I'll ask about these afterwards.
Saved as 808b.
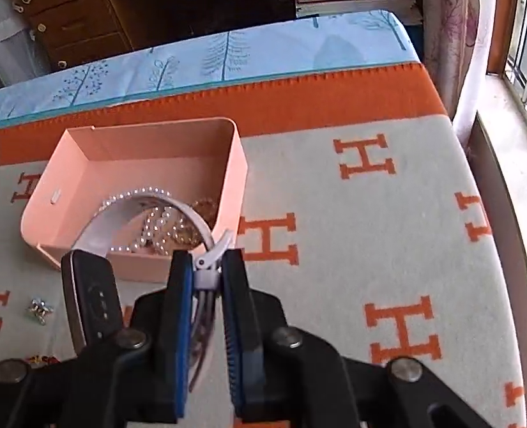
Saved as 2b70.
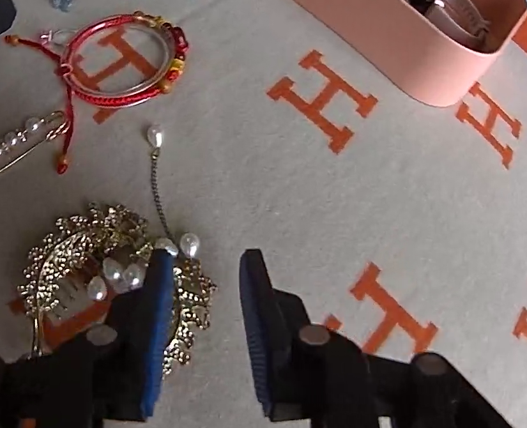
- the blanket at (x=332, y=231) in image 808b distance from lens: 29 centimetres
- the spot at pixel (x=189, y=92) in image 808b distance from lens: 41 centimetres
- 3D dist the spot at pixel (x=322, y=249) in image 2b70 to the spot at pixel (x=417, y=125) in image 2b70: 9 centimetres
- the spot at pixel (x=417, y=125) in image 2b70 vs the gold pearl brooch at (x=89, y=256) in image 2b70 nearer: the gold pearl brooch at (x=89, y=256) in image 2b70
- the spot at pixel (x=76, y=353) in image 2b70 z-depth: 7 centimetres
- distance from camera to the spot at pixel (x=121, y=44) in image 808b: 114 centimetres
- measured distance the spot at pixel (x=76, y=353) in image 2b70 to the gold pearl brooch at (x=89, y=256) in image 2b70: 8 centimetres
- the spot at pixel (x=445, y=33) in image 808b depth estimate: 60 centimetres
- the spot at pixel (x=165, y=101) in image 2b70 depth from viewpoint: 17 centimetres
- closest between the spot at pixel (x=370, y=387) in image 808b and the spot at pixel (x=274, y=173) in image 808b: the spot at pixel (x=370, y=387) in image 808b
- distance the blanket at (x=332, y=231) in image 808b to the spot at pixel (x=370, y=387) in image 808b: 22 centimetres
